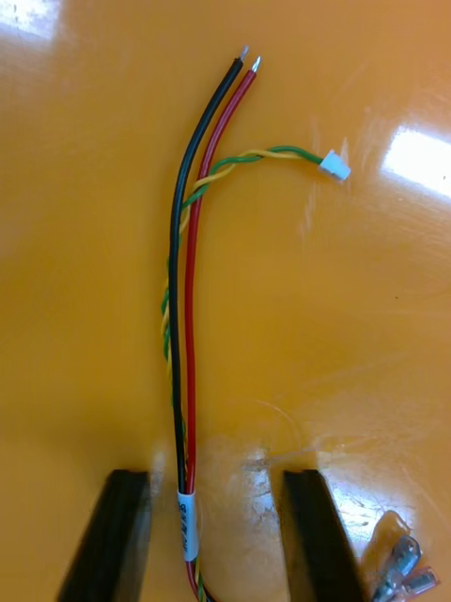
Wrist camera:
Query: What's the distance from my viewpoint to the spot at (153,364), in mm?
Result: 91mm
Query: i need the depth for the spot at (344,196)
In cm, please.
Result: 8.0cm
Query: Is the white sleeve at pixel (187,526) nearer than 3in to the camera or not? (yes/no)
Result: no
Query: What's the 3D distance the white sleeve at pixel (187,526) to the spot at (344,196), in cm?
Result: 9.5cm
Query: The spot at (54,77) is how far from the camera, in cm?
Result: 7.3cm
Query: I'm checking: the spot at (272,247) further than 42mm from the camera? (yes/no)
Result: yes
